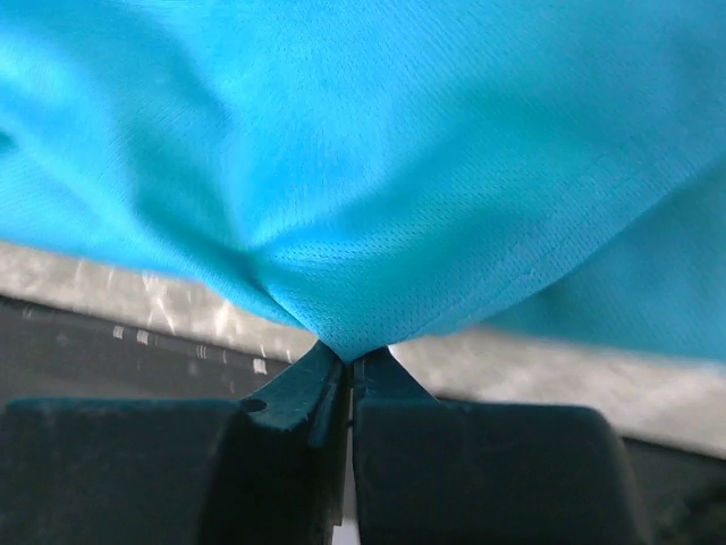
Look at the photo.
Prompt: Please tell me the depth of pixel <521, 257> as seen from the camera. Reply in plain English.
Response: About 124 millimeters from the camera.

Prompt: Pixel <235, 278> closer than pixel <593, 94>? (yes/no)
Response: No

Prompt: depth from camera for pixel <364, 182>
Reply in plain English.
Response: Depth: 121 millimeters.

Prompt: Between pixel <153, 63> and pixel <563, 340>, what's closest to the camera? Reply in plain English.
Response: Going with pixel <153, 63>.

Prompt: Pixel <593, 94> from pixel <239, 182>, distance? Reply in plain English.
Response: My estimate is 97 millimeters.

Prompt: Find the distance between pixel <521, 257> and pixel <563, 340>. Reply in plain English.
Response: I get 45 millimeters.

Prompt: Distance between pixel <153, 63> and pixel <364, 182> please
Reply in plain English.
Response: It comes to 66 millimeters.

